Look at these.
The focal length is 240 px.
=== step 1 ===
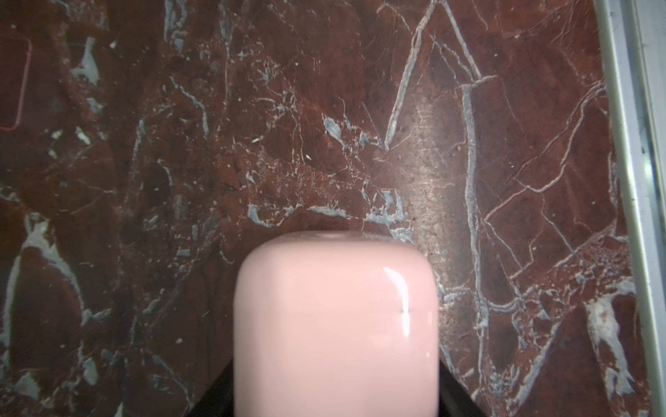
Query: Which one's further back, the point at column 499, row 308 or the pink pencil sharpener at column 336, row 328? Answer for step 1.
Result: the point at column 499, row 308
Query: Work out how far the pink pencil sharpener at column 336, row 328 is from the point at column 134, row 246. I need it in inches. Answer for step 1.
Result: 5.2 inches
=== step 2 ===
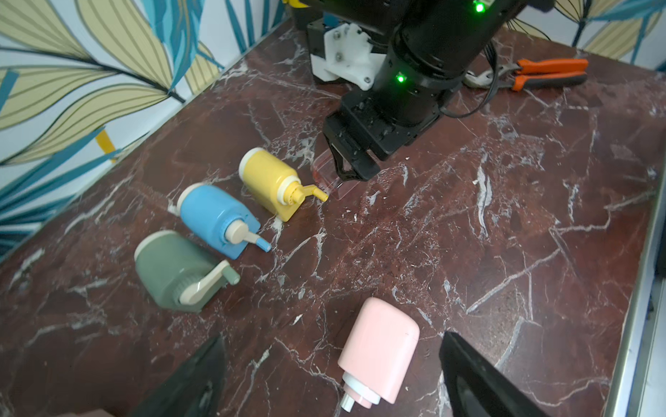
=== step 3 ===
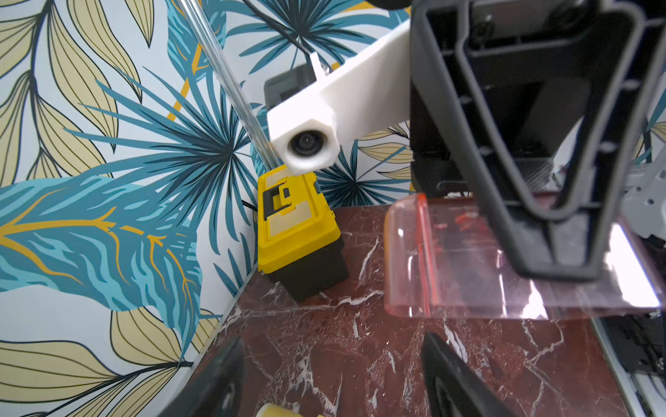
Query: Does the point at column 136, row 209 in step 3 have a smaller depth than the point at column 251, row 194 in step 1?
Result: no
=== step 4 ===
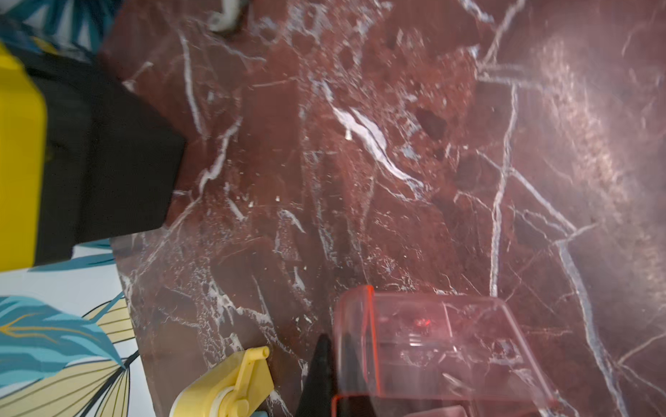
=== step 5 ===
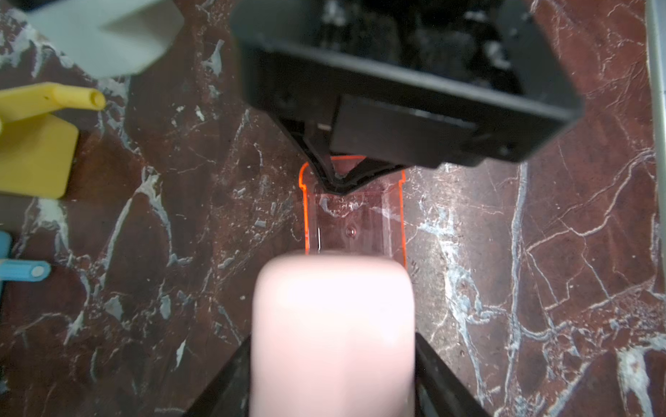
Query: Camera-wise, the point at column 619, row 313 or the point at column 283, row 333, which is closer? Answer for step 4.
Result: the point at column 619, row 313
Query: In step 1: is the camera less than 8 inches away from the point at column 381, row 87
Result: yes
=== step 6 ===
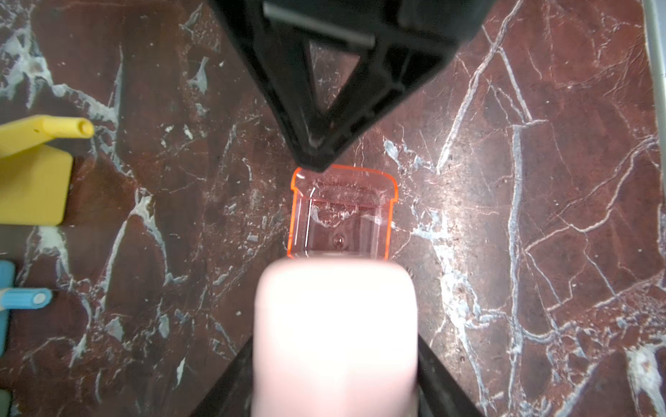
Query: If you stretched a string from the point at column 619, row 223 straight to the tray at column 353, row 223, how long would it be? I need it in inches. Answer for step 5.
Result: 6.8 inches
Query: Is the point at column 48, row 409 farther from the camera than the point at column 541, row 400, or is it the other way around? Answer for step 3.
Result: the point at column 48, row 409
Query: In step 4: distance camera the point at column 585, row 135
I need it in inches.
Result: 5.8 inches
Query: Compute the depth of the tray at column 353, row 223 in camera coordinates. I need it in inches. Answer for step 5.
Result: 6.2 inches
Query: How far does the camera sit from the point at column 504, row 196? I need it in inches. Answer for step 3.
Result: 2.5 inches
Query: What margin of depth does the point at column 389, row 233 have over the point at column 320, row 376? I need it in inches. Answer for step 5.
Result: 3.3 inches
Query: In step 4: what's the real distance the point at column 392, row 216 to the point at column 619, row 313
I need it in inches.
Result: 5.8 inches
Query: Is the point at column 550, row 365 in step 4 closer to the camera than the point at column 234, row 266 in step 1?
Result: no
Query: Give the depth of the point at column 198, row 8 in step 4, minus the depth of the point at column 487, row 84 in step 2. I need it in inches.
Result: -4.5 inches
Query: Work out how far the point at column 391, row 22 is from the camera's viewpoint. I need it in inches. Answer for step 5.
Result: 1.9 inches
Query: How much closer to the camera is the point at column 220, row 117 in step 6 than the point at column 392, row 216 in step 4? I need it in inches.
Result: 1.6 inches
